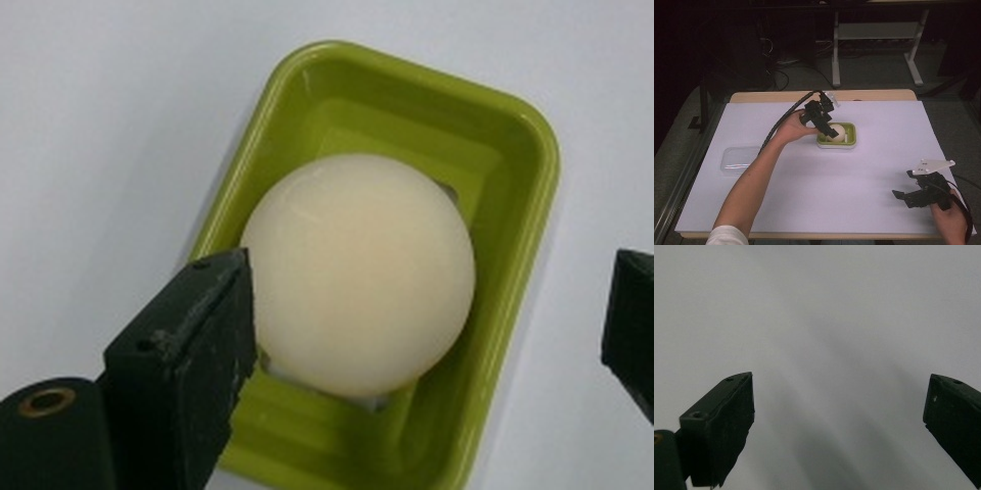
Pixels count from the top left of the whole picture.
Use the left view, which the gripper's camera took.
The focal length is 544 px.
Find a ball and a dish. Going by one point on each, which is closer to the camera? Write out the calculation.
Ball: at (359, 275), depth ≈ 14.1 cm
Dish: at (504, 163), depth ≈ 17.9 cm
Comparison: 14.1 < 17.9
Closer to the camera: ball
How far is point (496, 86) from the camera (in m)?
0.206
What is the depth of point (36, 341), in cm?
17.9
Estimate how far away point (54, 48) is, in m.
0.205
